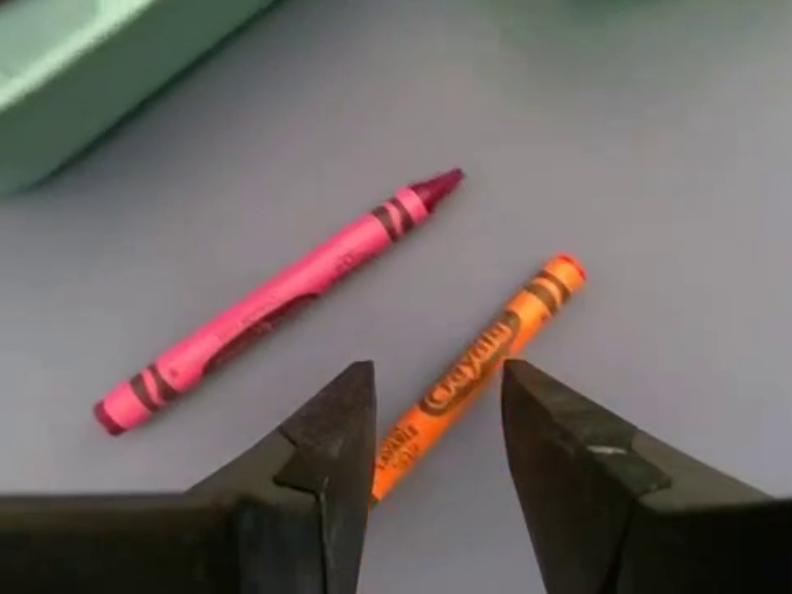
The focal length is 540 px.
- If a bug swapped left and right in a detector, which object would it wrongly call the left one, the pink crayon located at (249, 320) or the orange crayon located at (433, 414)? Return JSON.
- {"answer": "the orange crayon"}
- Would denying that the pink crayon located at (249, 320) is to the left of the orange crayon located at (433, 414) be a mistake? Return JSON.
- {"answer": "yes"}
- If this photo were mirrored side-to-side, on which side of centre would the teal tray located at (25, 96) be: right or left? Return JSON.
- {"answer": "right"}
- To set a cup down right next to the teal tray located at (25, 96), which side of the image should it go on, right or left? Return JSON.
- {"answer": "left"}
